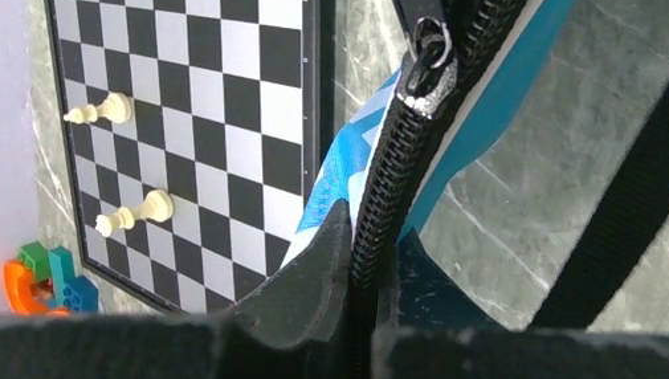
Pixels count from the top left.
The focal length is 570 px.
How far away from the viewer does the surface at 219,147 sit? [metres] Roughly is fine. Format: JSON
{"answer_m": 0.42}
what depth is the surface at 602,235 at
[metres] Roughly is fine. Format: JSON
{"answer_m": 0.28}
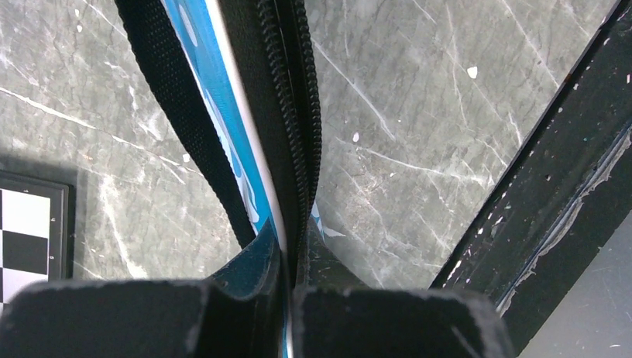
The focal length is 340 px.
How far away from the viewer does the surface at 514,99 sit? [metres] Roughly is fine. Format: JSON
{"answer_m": 0.28}
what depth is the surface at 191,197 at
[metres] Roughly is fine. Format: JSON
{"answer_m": 0.29}
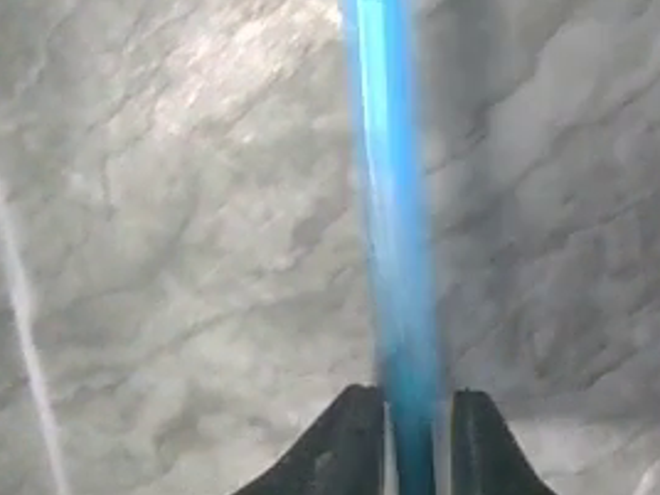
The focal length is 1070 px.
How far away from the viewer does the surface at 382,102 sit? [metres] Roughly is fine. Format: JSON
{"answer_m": 0.13}
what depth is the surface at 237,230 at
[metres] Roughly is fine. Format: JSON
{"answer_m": 0.15}
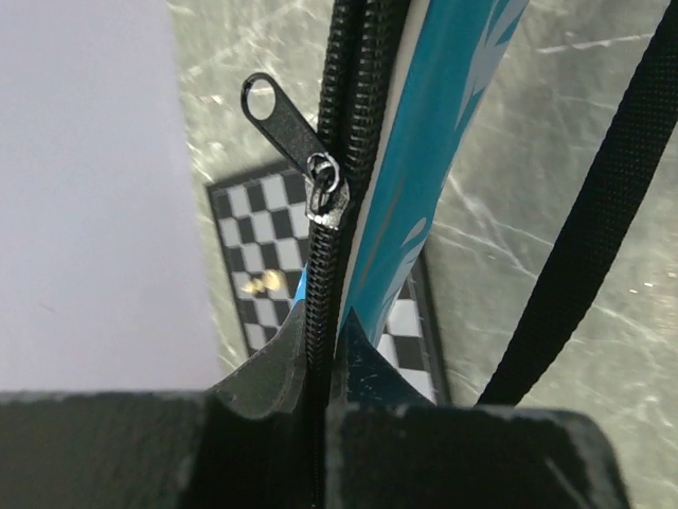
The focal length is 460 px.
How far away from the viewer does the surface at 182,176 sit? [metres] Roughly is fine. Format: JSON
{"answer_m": 0.67}
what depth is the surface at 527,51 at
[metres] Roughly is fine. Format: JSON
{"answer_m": 0.32}
